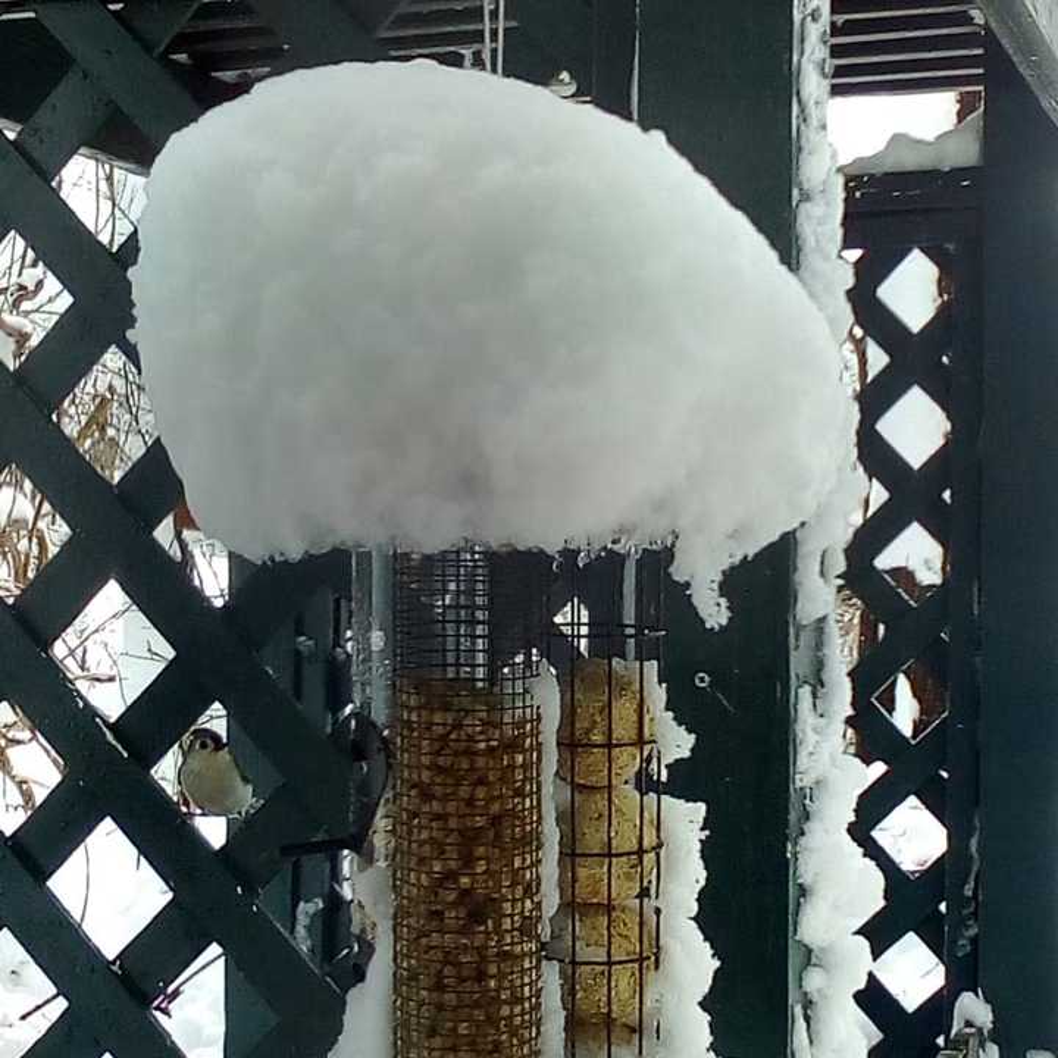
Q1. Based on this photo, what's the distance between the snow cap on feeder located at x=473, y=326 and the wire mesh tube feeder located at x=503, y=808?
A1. 45.4 centimetres

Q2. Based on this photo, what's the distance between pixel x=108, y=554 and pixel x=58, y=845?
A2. 31.5 centimetres

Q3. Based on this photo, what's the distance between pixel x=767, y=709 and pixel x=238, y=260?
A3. 55.3 centimetres

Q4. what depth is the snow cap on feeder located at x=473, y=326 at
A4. 132.8 centimetres

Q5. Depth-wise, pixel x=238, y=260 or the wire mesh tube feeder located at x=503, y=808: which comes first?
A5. pixel x=238, y=260

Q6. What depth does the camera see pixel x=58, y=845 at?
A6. 229.8 centimetres

